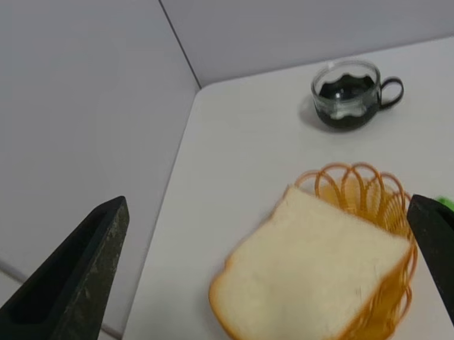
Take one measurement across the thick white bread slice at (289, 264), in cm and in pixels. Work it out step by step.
Real size ≈ 10.0 cm
Edge pixels: (251, 234), (355, 318)
Apparent size = √((355 - 251)² + (318 - 234)²) = 134 px
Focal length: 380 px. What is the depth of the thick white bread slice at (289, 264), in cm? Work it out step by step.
Depth = focal length · real size / apparent size = 380 · 10.0 / 134 = 28.4 cm
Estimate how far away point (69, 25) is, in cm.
34.7
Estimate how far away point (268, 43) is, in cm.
53.8
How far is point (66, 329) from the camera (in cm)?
7.6
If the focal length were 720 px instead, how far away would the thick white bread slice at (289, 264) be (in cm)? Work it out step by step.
Depth = focal length · real size / apparent size = 720 · 10.0 / 134 = 53.7 cm
